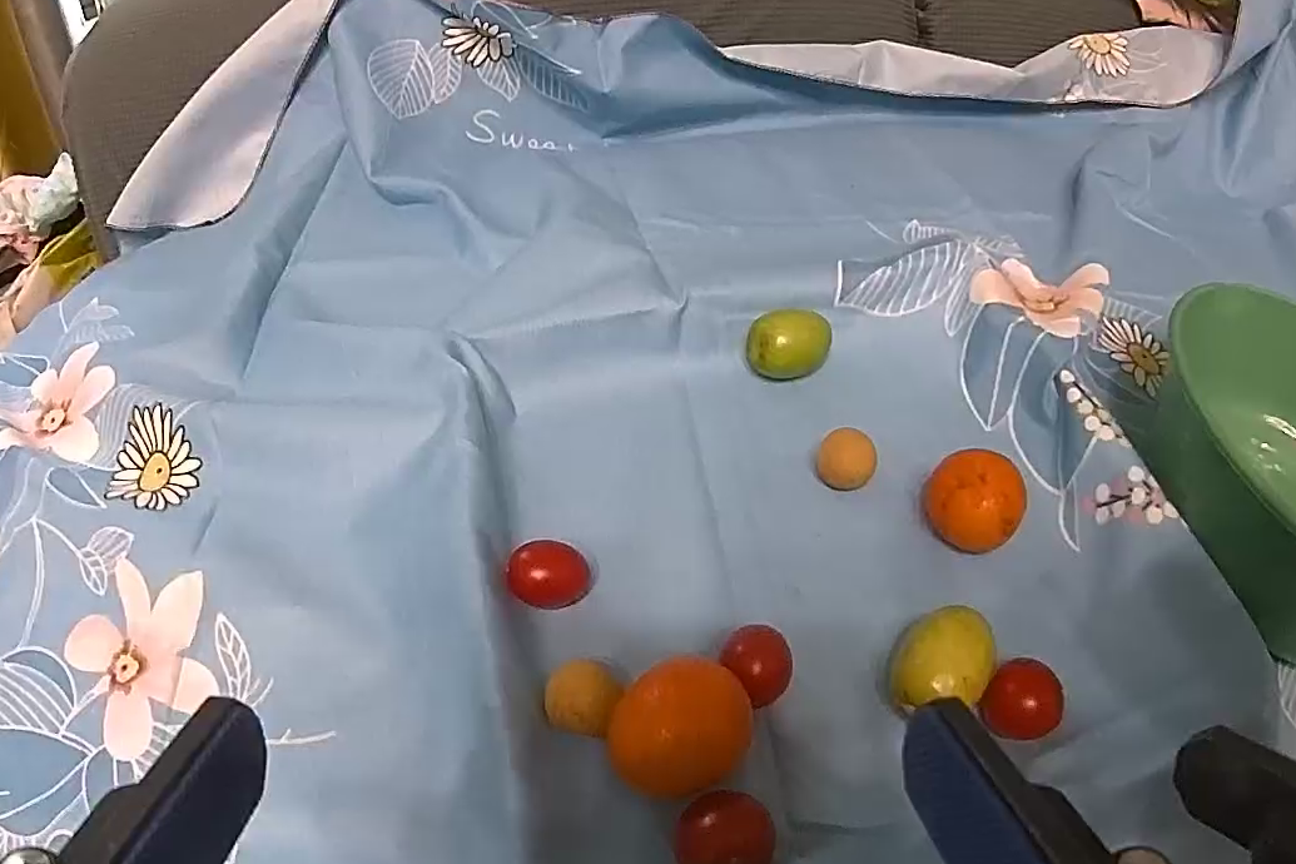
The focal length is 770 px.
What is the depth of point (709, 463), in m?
0.332
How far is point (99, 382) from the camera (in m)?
0.361
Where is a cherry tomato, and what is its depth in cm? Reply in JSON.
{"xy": [545, 569], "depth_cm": 27.8}
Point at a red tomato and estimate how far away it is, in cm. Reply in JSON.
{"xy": [726, 835], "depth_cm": 20.3}
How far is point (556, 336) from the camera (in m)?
0.359
